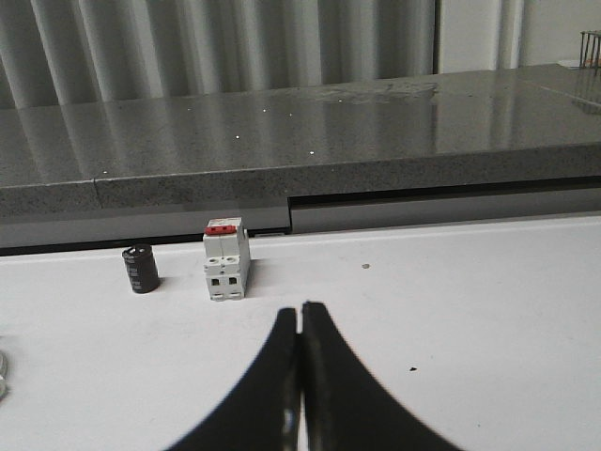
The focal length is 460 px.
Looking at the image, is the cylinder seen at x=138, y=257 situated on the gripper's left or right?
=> left
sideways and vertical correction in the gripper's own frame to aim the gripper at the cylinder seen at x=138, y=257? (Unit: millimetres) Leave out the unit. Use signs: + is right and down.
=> (-171, 141)
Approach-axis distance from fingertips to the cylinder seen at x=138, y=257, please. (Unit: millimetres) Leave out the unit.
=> 337
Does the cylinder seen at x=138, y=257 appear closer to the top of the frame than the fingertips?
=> yes
